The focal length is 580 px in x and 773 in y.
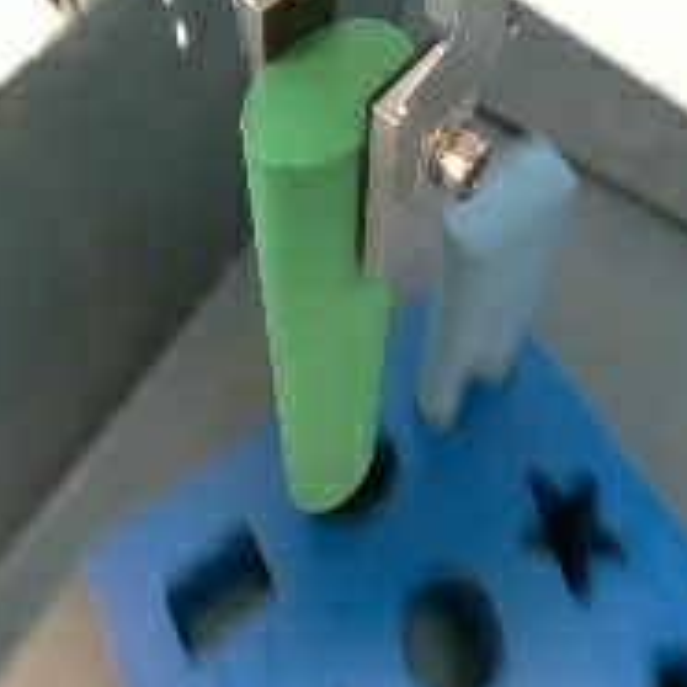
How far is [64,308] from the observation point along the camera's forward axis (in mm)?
294

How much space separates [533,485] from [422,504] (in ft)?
0.183

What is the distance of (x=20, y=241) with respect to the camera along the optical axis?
26.6 centimetres

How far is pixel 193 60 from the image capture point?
0.319 m

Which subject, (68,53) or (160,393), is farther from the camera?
(160,393)

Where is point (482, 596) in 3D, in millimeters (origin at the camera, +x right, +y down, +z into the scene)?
(60, 83, 259)

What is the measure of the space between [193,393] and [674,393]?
28.6 centimetres

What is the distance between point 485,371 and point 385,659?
4.40 inches

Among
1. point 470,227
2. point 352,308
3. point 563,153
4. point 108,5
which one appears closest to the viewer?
point 352,308

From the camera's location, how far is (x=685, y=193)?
1.285 feet

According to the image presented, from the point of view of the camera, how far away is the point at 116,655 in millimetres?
241

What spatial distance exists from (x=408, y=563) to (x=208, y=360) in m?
0.162

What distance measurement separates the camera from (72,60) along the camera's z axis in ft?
0.861

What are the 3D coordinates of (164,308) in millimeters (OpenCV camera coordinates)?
(-110, -16, 348)

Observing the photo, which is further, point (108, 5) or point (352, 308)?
point (108, 5)

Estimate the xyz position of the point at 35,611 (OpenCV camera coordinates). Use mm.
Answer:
(-160, 104, 294)

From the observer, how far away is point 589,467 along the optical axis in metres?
0.277

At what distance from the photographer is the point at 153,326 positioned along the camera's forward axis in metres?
0.345

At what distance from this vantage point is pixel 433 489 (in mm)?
272

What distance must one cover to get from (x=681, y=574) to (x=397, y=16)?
354mm

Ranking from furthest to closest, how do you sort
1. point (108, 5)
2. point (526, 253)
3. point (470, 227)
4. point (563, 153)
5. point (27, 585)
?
point (563, 153)
point (27, 585)
point (108, 5)
point (526, 253)
point (470, 227)

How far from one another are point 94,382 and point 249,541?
11.9 cm

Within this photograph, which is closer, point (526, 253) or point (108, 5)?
point (526, 253)
